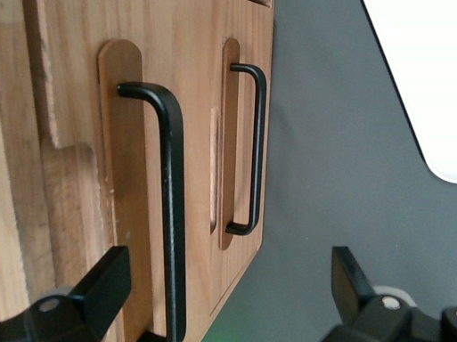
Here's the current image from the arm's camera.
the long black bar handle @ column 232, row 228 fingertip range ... 0.20 m
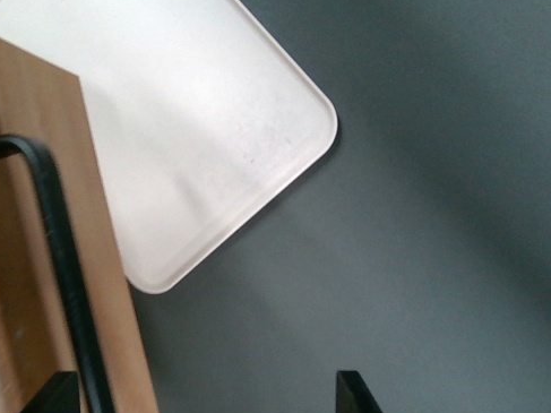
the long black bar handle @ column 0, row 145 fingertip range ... 0.13 m
